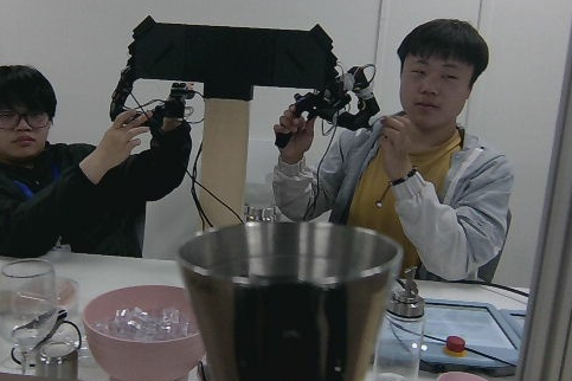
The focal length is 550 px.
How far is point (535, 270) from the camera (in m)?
0.54
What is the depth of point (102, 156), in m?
1.25
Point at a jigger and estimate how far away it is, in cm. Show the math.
Position in the image: (289, 296)
Opposite edges: (199, 327), (379, 327)
Apparent size = 379 − 199 = 180 px
Physical size ≈ 6.9 cm
Distance from the camera = focal length × physical size ÷ apparent size = 550 × 6.9 ÷ 180 = 21.1 cm
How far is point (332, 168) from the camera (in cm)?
154.2
